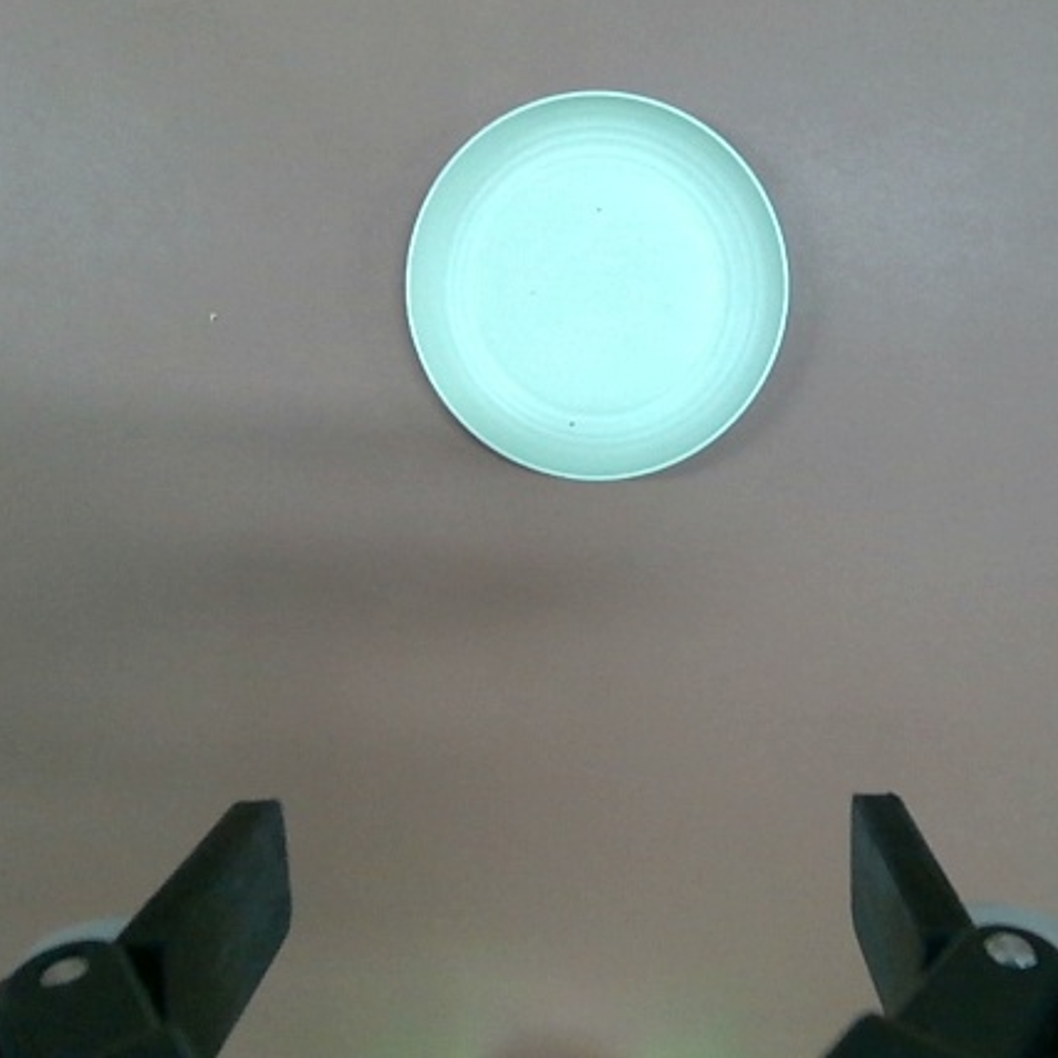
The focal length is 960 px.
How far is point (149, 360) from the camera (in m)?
0.597
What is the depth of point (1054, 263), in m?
0.569
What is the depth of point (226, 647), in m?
0.626
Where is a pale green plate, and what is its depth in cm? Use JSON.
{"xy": [595, 258], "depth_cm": 57.4}
